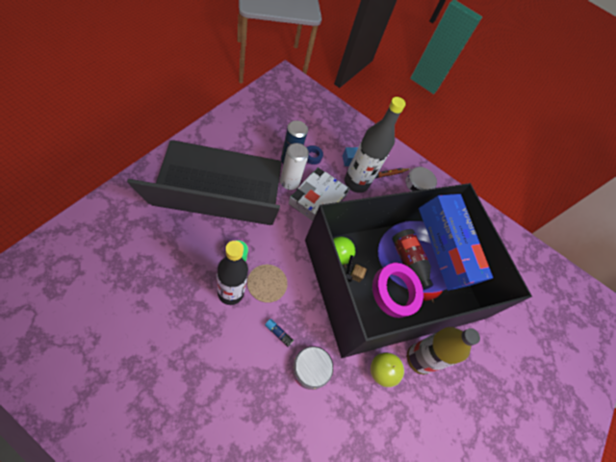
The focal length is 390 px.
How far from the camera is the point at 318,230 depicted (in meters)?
0.888

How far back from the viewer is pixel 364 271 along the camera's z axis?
95.5cm

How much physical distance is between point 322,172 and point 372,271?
0.298m

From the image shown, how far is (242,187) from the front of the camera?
102.3cm

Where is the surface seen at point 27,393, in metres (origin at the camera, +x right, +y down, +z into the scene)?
(-0.519, 0.300, 0.730)

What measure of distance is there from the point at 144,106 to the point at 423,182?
172.5 cm

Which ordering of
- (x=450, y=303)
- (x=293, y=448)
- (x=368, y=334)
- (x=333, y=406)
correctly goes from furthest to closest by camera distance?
(x=450, y=303) → (x=368, y=334) → (x=333, y=406) → (x=293, y=448)

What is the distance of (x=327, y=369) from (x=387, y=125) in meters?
0.555

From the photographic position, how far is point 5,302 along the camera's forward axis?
794mm

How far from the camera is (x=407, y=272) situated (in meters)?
0.858

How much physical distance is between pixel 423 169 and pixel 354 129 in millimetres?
245

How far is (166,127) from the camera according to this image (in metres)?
2.155

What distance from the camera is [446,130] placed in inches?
102.08

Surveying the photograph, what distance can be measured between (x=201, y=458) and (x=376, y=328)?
1.475 ft

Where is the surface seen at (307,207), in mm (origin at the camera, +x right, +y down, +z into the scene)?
(-1, -60, 1004)

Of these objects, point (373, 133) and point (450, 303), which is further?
point (450, 303)

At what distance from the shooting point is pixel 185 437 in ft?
2.448

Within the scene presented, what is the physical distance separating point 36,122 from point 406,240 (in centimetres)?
203.5

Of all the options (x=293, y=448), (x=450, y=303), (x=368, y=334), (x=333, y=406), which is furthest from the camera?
(x=450, y=303)

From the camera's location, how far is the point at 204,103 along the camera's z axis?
229.0 centimetres

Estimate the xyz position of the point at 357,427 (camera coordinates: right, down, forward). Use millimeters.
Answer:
(102, 406, 814)

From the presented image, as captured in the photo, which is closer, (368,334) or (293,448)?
(293,448)
